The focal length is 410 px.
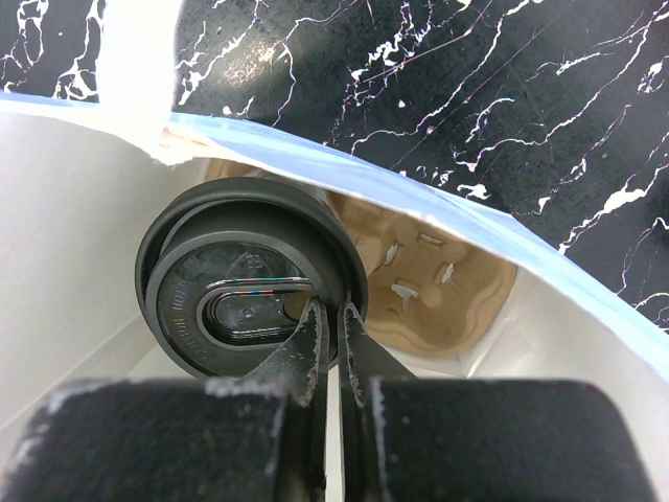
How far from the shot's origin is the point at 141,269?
0.141m

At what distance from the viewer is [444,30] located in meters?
0.267

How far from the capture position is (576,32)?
0.260m

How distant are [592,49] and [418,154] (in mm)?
127

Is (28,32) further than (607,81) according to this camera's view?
Yes

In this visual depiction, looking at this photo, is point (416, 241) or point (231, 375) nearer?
point (231, 375)

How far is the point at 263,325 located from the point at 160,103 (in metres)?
0.231

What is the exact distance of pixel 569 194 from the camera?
29.0cm

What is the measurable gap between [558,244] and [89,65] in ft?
1.219

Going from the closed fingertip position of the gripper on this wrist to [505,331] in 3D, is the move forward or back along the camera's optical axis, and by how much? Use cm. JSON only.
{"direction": "forward", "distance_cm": 12.4}

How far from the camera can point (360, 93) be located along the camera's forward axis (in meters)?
0.285

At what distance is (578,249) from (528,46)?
0.484ft

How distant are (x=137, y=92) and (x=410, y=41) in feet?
0.657

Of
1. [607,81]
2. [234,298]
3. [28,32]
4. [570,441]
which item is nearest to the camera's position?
[570,441]

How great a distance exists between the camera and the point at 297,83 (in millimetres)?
287

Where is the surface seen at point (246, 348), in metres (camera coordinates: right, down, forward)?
(-0.034, 0.034, 0.149)

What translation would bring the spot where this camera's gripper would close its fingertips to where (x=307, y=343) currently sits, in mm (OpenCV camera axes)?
(-6, 2, -48)

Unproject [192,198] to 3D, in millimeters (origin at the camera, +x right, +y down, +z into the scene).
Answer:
(-47, -19, 133)

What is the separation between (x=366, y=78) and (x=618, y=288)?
0.799ft

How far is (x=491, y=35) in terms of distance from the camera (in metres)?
0.265

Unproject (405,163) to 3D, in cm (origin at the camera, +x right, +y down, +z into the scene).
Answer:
(4.8, -6.6, 29.6)

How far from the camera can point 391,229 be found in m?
0.289

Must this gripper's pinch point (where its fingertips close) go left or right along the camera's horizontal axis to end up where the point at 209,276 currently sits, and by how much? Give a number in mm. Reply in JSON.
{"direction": "left", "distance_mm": 41}

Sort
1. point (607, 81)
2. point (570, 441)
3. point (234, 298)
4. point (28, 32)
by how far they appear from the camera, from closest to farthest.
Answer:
1. point (570, 441)
2. point (234, 298)
3. point (607, 81)
4. point (28, 32)

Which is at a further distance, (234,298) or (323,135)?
(323,135)

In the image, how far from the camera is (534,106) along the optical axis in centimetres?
27.5

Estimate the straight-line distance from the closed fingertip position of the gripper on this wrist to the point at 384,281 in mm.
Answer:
180
